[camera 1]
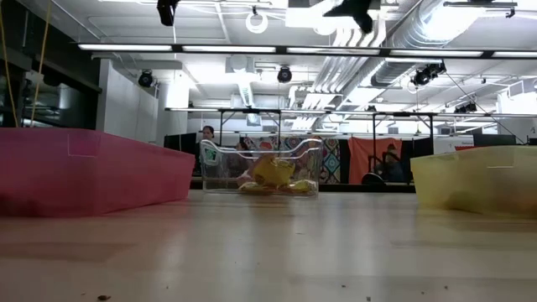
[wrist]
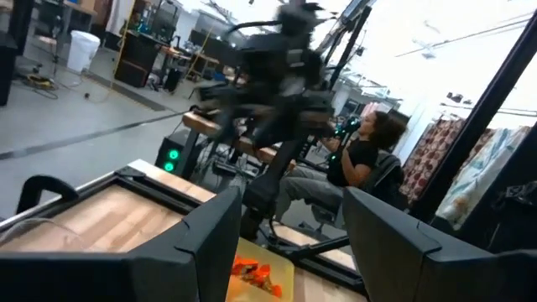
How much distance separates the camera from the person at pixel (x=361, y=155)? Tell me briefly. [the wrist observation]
I'd estimate 2.10 m.
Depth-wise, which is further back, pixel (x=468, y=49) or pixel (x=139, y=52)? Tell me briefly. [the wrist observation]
Pixel (x=139, y=52) is more distant.
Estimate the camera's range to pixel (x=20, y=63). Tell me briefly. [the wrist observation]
It's about 3.59 m away.
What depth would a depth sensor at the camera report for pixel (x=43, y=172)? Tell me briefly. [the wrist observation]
Maybe 1.99 m.
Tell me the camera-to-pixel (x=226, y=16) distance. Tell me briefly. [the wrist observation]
About 4.91 m.
